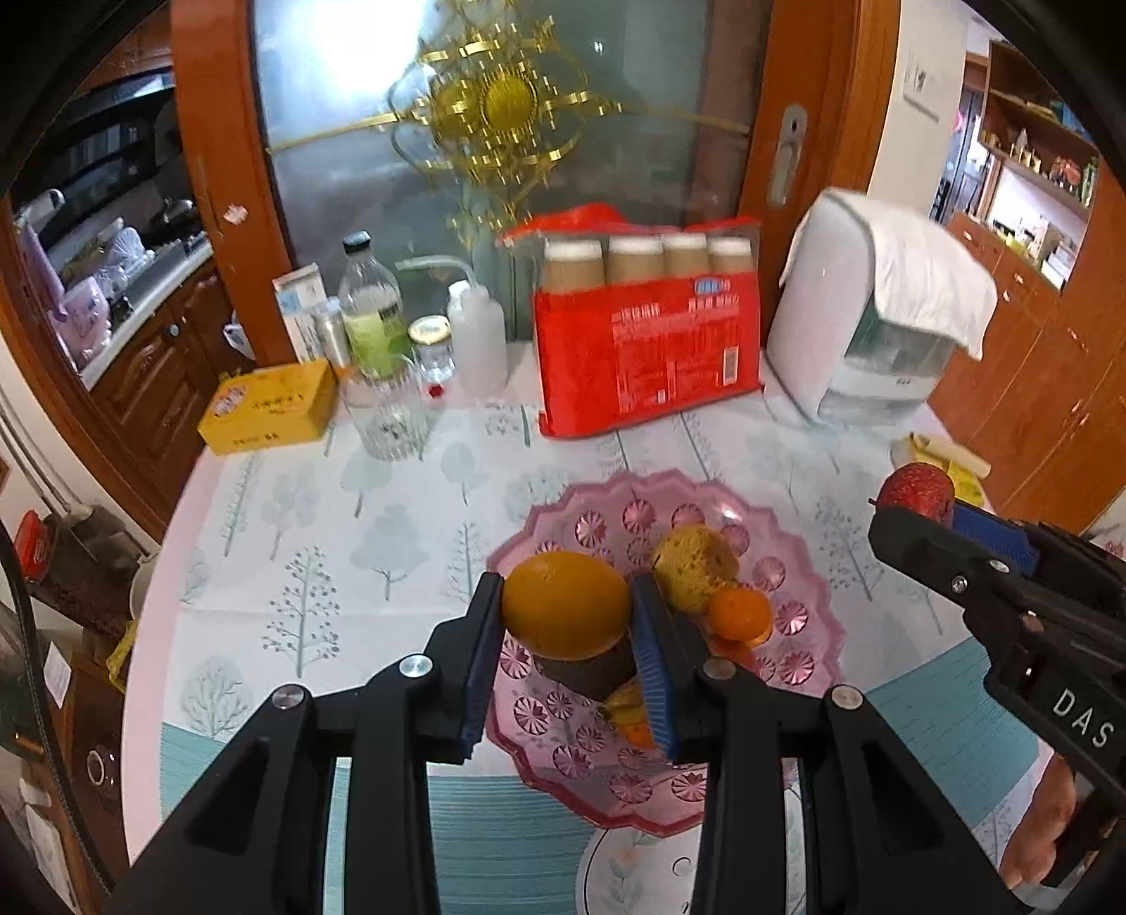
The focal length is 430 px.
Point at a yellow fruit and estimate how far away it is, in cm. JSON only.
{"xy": [564, 604], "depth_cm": 10.4}
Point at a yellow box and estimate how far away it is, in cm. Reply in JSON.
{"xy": [287, 405], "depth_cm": 43.3}
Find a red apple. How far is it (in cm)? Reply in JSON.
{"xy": [920, 487], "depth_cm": 10.3}
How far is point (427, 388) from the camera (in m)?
0.513
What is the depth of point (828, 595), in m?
0.288
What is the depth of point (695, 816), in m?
0.194
